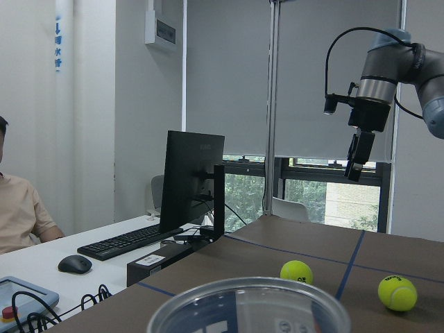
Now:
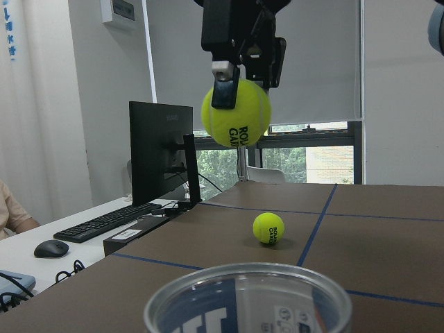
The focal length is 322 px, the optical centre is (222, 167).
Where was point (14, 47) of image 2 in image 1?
[60, 59]
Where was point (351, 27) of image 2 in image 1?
hidden
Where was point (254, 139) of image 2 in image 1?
moved
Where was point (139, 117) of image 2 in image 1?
[175, 145]
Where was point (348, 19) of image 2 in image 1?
hidden
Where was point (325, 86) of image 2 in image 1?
hidden
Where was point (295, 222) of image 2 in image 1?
[322, 270]
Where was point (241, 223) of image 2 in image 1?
[266, 264]
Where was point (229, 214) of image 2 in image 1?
[254, 252]
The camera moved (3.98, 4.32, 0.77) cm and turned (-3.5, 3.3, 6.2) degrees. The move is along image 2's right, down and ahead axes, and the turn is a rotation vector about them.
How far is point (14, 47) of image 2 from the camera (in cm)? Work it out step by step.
In image 1: (60, 59)
Lens distortion: small
Without the rotation = (60, 59) rotated by (3.5, -3.3, -6.2) degrees = (20, 53)
Disparity in x = 20 - 14 = 6 px, too small to triangulate
Estimated depth ≈ 211.8 cm
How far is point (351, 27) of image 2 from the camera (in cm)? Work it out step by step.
In image 1: hidden, so can't triangulate
Estimated depth ≈ 224.6 cm
